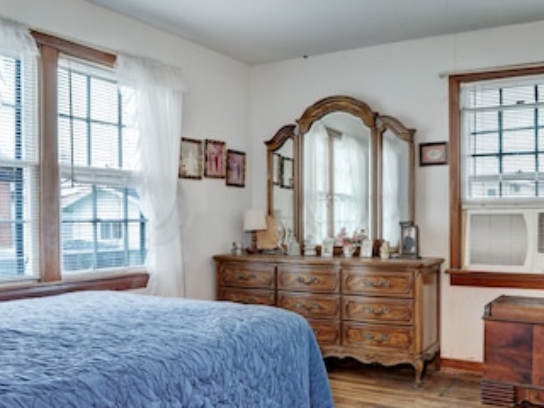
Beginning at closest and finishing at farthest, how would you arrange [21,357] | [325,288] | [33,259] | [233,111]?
1. [21,357]
2. [33,259]
3. [325,288]
4. [233,111]

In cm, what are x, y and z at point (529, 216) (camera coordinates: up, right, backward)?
(-9, 188, -367)

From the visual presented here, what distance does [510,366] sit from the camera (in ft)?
10.4

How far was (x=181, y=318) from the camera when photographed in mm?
2473

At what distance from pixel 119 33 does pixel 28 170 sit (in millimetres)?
1161

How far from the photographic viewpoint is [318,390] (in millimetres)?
2676

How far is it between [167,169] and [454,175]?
2149 mm

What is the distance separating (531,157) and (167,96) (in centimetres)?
270

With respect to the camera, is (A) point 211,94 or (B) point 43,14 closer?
(B) point 43,14

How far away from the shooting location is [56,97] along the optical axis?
3527 millimetres

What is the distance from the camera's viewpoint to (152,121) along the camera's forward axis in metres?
3.96

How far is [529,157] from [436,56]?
3.54 feet

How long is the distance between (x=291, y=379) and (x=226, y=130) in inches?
108

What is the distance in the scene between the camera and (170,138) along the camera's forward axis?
406 centimetres

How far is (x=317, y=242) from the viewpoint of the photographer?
451cm

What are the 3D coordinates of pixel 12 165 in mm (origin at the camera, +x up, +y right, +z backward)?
(209, -1459, -3308)

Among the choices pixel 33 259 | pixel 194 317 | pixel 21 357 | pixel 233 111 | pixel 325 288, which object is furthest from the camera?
pixel 233 111

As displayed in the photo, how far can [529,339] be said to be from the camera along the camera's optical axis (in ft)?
10.2

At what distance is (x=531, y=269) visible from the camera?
365 cm

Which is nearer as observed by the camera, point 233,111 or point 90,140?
point 90,140

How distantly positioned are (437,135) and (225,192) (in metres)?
1.85

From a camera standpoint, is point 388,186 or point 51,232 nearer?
point 51,232

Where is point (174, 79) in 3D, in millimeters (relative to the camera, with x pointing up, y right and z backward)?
(910, -691, -4120)
